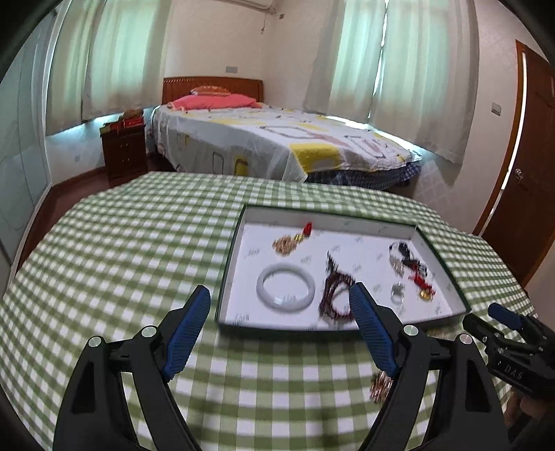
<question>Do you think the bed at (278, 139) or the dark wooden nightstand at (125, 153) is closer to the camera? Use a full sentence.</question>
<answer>Between the bed at (278, 139) and the dark wooden nightstand at (125, 153), the lens is nearest to the bed.</answer>
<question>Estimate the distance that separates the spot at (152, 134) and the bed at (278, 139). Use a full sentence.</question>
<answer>The direct distance between the spot at (152, 134) and the bed at (278, 139) works out to 1.862 meters.</answer>
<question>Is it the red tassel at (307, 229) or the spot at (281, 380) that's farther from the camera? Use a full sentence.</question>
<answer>Between the red tassel at (307, 229) and the spot at (281, 380), the one lying at greater depth is the red tassel at (307, 229).</answer>
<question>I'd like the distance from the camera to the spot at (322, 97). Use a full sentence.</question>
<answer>From the lens, the spot at (322, 97) is about 1.811 meters away.</answer>
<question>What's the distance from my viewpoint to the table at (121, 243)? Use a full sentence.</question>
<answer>The table at (121, 243) has a depth from the camera of 0.268 meters.</answer>
